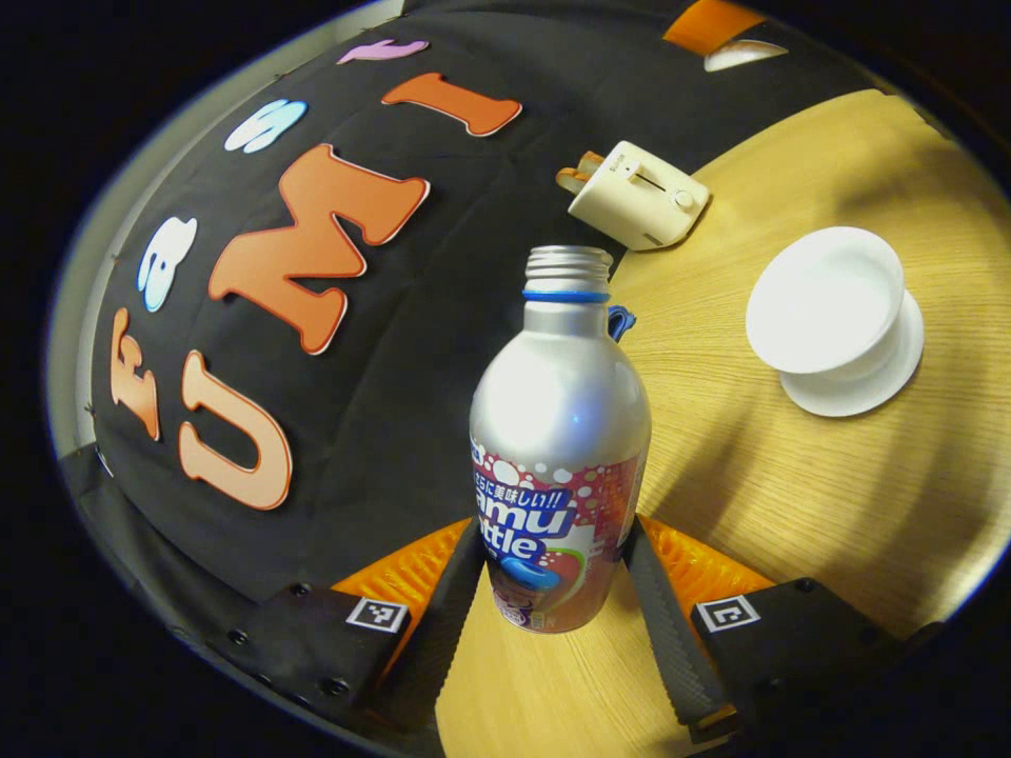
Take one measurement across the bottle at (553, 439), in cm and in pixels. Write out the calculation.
Physical span ≈ 5.4 cm
Opposite edges: (471, 439), (649, 439)
Span in pixels = 649 - 471 = 178 px
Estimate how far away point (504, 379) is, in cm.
9.6
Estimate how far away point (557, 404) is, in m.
0.09
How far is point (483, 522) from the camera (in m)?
0.11
